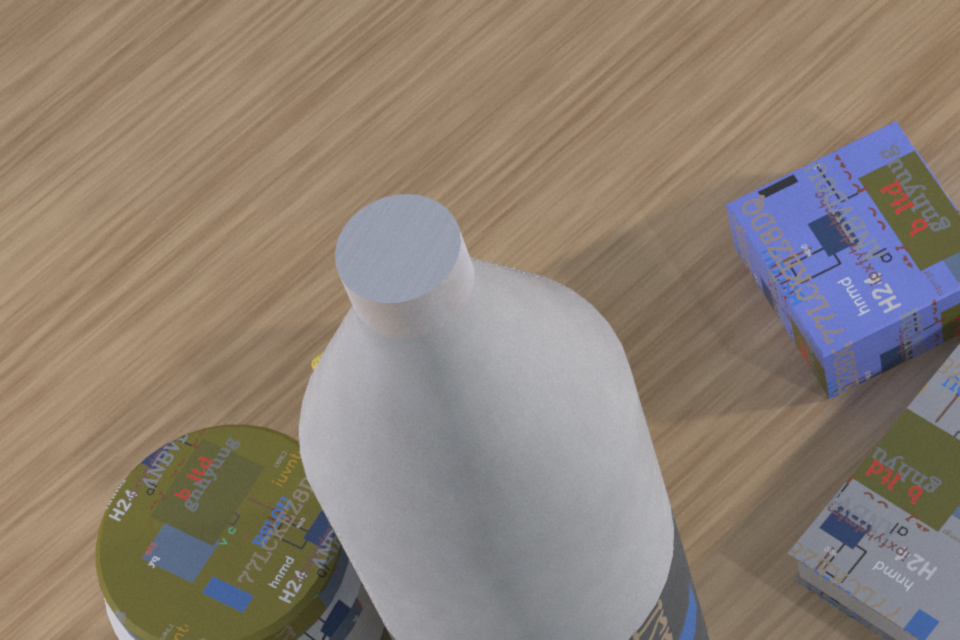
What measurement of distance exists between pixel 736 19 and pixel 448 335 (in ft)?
1.404

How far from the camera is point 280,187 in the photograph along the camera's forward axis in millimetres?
1020

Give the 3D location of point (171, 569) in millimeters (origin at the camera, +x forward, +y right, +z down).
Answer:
(793, -93, 75)

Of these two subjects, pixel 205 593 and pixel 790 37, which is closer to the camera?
pixel 205 593

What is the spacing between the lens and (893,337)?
0.910 metres

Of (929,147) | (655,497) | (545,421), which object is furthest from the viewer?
(929,147)

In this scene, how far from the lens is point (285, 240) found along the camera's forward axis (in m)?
1.006

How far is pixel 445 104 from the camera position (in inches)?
40.35

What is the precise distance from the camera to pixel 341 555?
0.791 meters

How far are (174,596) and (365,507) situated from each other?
0.148 m

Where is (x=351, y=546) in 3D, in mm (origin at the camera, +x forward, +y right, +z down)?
(678, -33, 58)

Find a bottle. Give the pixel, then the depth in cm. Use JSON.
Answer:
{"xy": [487, 448], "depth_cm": 64.0}

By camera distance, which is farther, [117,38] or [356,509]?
[117,38]

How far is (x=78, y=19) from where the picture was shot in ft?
3.557

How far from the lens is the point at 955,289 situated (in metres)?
0.903

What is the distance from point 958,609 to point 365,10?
0.359 meters

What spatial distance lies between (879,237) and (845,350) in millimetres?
45

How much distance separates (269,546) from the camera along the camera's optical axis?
2.594ft
